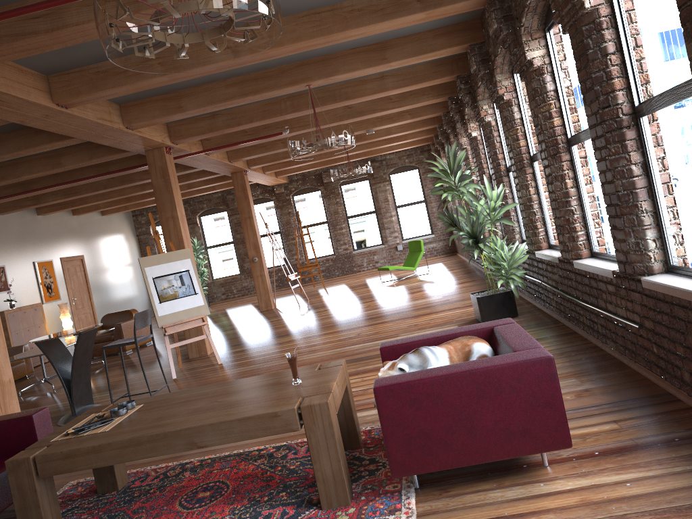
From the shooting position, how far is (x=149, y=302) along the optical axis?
1813 centimetres

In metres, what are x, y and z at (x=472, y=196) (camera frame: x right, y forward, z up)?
(1.39, 6.61, 0.38)

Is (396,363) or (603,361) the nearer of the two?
(396,363)

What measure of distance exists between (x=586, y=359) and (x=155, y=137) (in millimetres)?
6053

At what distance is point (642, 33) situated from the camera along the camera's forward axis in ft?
11.3

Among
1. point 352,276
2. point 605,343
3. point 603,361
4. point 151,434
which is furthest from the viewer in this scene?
point 352,276

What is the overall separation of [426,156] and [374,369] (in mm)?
12381

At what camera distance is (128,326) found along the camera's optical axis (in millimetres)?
10976

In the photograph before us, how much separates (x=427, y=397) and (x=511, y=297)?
13.7 ft

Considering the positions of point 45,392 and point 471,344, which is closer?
point 471,344

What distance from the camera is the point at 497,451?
9.22 feet

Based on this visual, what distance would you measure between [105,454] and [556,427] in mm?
2247

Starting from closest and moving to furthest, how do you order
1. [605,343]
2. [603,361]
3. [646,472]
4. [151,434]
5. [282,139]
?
[646,472], [151,434], [603,361], [605,343], [282,139]

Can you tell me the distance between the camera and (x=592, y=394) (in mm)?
3843

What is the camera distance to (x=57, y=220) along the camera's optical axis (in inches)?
560

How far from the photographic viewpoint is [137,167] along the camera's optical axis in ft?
31.2

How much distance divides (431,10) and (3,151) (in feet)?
17.7

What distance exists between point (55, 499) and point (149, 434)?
0.73 metres

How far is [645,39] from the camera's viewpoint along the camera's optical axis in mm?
3439

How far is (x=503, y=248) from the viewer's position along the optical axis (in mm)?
7182

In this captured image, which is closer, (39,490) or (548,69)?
(39,490)

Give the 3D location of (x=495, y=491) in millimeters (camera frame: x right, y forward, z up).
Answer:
(710, 2842, -1233)

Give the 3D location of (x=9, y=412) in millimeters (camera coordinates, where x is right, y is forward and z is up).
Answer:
(-2484, 4423, -1335)
